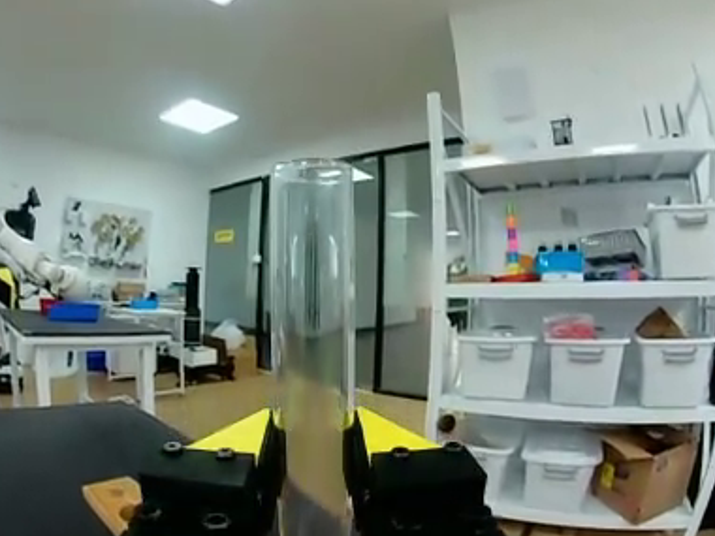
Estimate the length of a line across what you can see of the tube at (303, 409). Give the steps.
True size ≈ 2.1 cm
Edge pixels: (275, 409), (352, 409)
Apparent size = 352 - 275 = 77 px
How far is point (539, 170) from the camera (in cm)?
140.0
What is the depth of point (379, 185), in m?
3.702
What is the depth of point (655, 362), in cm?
90.9
